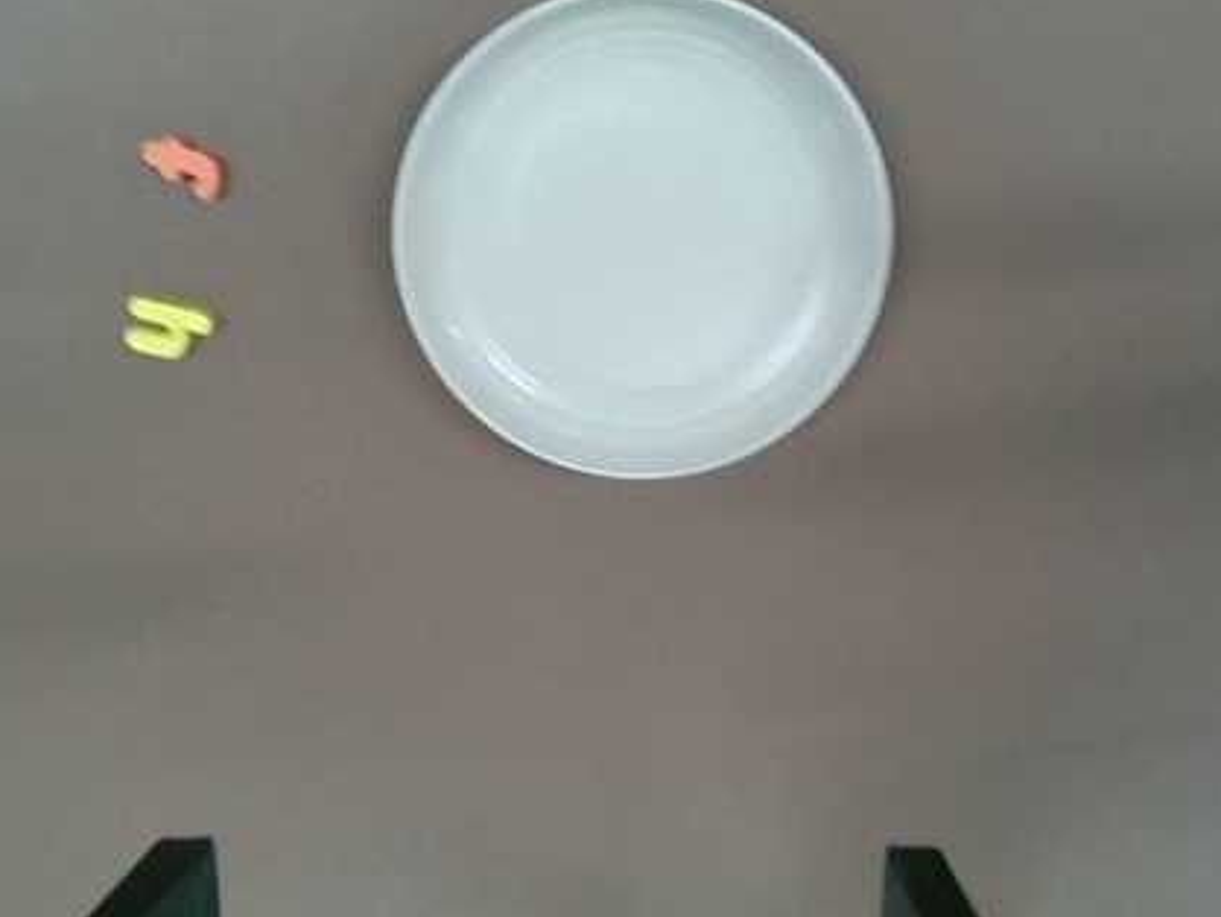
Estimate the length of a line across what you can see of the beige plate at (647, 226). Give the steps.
Actual size ≈ 19.9 cm
Opposite edges: (392, 232), (892, 232)
Size in pixels = 892 - 392 = 500 px
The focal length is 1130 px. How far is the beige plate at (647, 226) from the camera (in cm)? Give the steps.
Distance from the camera = focal length * actual size / size in pixels = 1130 * 19.9 / 500 = 45.0 cm
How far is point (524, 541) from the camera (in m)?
0.526
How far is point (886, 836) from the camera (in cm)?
59.4
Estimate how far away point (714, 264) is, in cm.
47.8
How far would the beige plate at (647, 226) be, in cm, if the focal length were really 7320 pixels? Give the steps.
Distance from the camera = focal length * actual size / size in pixels = 7320 * 19.9 / 500 = 291.3 cm
